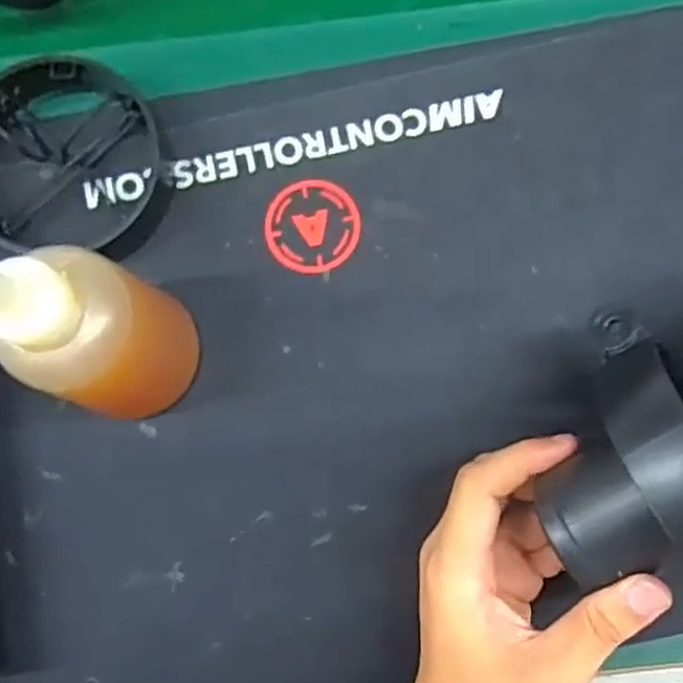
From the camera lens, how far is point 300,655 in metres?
0.35

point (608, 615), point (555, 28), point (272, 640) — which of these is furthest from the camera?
point (555, 28)

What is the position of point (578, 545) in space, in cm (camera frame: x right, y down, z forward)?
(8.5, 7.3, 25.1)

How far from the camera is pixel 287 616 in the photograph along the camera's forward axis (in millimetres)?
347

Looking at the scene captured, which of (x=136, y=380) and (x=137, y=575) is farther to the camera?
(x=137, y=575)

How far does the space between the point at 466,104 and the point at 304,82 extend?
84 mm

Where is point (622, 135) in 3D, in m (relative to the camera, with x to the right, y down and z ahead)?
(0.144, -0.103, 0.378)

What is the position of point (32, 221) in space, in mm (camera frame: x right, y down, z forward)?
(-152, -58, 382)

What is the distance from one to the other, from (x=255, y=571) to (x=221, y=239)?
0.17 metres

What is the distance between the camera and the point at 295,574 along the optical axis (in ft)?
1.14

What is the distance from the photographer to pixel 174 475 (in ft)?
1.20

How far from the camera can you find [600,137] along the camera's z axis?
37.8 cm

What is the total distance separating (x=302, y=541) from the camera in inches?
13.83

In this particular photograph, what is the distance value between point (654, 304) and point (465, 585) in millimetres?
173

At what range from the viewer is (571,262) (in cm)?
36.4

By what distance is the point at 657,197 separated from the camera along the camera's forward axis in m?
0.37

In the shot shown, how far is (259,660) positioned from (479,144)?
283 millimetres

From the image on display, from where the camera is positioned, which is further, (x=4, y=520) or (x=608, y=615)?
(x=4, y=520)

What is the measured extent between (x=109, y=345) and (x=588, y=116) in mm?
261

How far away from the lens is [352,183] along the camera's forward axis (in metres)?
0.38

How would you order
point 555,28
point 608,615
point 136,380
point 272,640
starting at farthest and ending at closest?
point 555,28 → point 272,640 → point 136,380 → point 608,615

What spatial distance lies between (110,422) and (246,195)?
13.4cm

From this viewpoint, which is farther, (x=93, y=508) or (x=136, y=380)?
(x=93, y=508)
